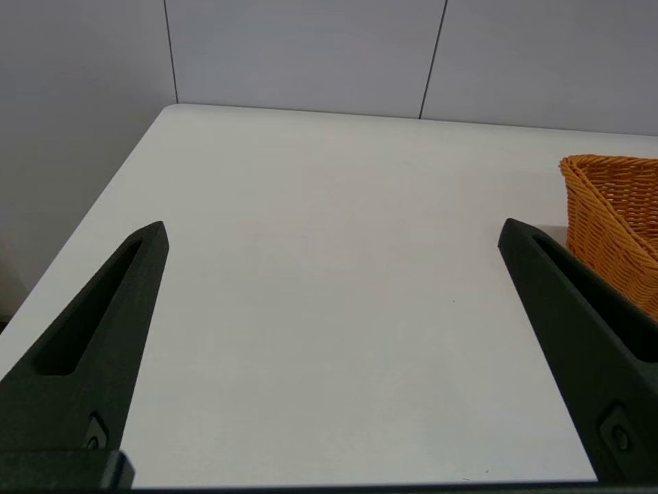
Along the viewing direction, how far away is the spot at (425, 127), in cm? 70.2
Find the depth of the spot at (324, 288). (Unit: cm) 40.8
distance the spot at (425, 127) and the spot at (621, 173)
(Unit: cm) 29.2
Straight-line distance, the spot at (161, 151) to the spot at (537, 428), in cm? 50.1
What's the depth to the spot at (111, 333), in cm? 7.7
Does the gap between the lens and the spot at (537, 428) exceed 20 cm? Yep.
